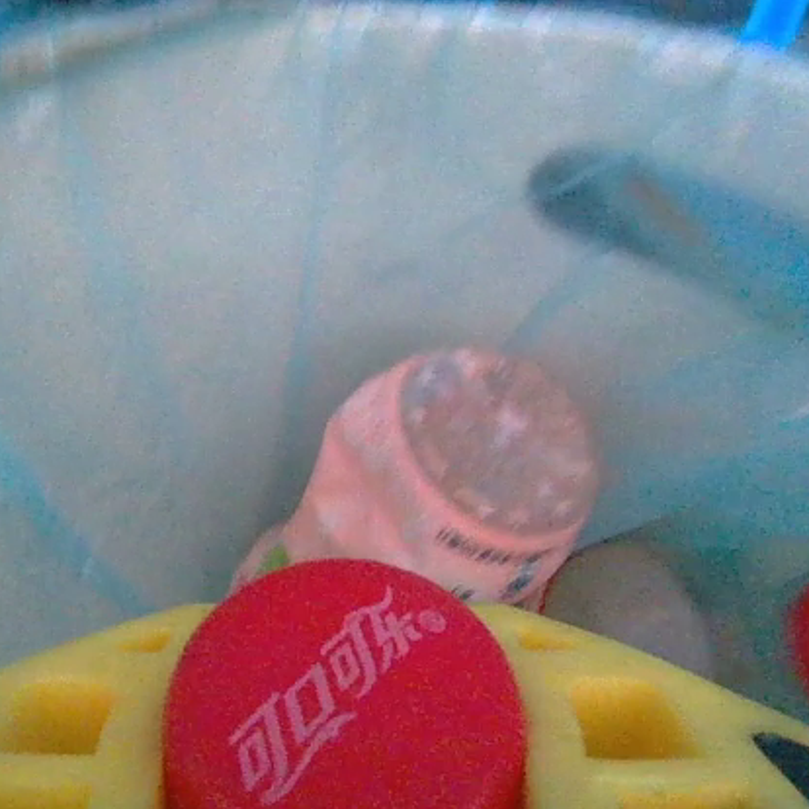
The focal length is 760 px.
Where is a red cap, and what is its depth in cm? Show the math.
Position in the image: (346, 704)
Edges: (167, 700), (518, 700)
Size in pixels = 518 − 167 = 351 px
Real size ≈ 2.8 cm
Distance = focal length × real size ÷ size in pixels = 760 × 2.8 ÷ 351 = 6.1 cm
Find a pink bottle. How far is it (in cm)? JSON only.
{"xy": [454, 473], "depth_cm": 18.0}
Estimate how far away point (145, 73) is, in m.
0.153
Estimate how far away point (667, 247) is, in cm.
17.2
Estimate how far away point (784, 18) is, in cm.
25.0
